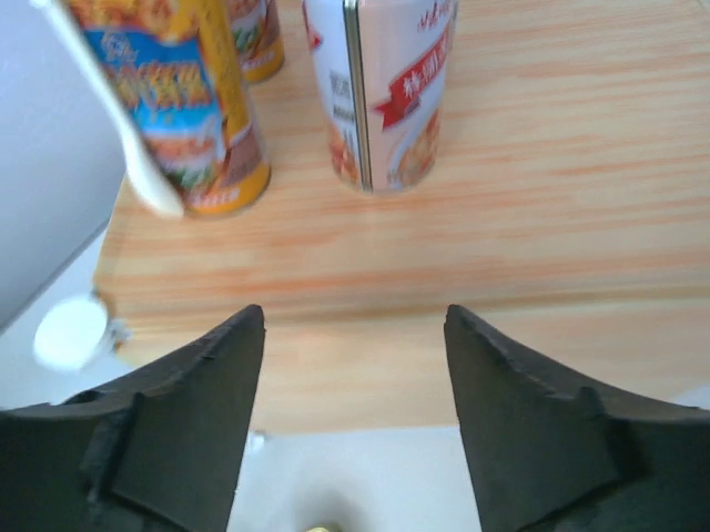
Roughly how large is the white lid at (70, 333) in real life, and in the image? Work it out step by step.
Real span ≈ 3.7 cm
Edge pixels: (34, 339), (108, 328)
Apparent span = √((108 - 34)² + (339 - 328)²) = 75 px
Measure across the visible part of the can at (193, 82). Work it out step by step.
Real span ≈ 5.1 cm
Edge pixels: (132, 117), (235, 59)
Apparent span = √((235 - 132)² + (117 - 59)²) = 118 px
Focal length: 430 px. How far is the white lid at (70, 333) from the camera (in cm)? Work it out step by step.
Distance = focal length × real span / apparent span = 430 × 3.7 / 75 = 21.2 cm
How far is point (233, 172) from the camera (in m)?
0.226
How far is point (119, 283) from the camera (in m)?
0.230
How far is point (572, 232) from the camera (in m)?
0.224
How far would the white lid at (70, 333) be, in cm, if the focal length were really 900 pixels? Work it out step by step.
Distance = focal length × real span / apparent span = 900 × 3.7 / 75 = 44.4 cm
